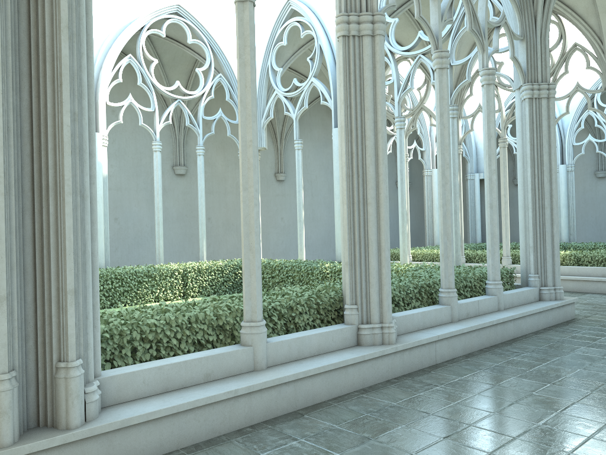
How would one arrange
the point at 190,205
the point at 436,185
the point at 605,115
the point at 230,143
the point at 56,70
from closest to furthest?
the point at 56,70
the point at 605,115
the point at 190,205
the point at 230,143
the point at 436,185

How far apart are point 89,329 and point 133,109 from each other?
15012 millimetres

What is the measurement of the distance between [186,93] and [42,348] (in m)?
11.5

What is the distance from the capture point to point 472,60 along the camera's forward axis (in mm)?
10024

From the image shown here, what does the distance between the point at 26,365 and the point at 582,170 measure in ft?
86.4

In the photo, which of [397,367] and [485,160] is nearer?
[397,367]

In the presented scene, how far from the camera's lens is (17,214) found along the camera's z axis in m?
3.45

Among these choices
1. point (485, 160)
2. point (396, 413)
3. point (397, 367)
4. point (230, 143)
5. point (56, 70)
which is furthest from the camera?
point (230, 143)

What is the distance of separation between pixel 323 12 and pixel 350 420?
455 inches

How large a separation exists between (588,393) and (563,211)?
1800 cm

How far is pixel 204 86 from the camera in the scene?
14.6 meters

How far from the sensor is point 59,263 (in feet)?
11.6

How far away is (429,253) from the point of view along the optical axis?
1672 centimetres

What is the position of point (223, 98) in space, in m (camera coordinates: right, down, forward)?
(-3.02, -4.88, 19.89)

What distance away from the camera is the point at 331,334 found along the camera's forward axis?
5.57 metres

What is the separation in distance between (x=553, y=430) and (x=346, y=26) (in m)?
4.46

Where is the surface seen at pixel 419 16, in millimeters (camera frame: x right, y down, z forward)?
(1551, -2814, 7001)

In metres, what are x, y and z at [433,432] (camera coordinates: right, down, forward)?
(1.05, 1.64, 4.21)

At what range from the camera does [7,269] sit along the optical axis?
3.32m

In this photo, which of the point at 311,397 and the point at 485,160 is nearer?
the point at 311,397

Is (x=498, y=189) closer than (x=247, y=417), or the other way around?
(x=247, y=417)

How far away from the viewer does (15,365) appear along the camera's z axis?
11.1 ft

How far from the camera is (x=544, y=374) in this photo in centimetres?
575
